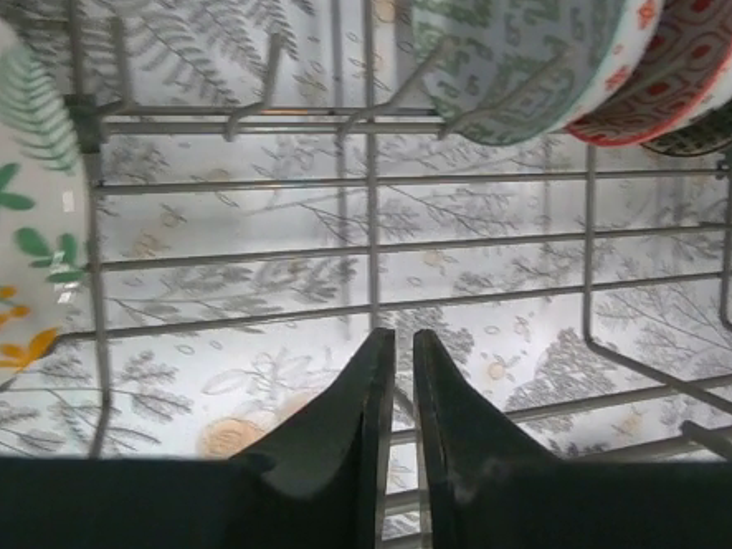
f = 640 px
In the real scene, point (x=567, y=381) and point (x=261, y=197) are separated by 19.3 centimeters, point to point.
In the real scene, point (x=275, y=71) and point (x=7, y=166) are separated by 13.7 centimeters, point to point.
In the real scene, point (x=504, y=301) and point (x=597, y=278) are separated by 5.8 centimeters, point to point.
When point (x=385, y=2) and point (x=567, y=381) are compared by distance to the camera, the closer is point (x=385, y=2).
